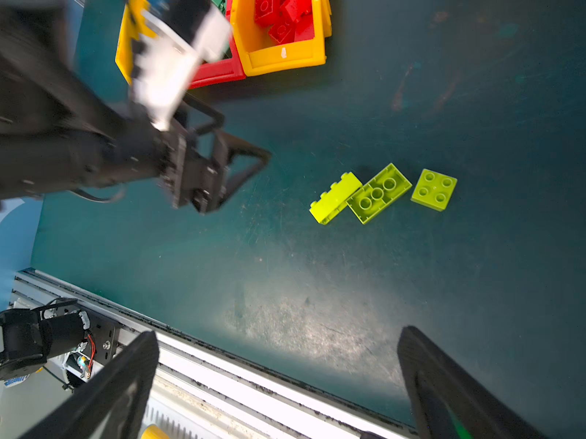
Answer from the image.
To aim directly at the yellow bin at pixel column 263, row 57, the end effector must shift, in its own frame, up.
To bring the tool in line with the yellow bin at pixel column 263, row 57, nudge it left.
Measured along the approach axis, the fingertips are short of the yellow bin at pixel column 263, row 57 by 33.3 centimeters.
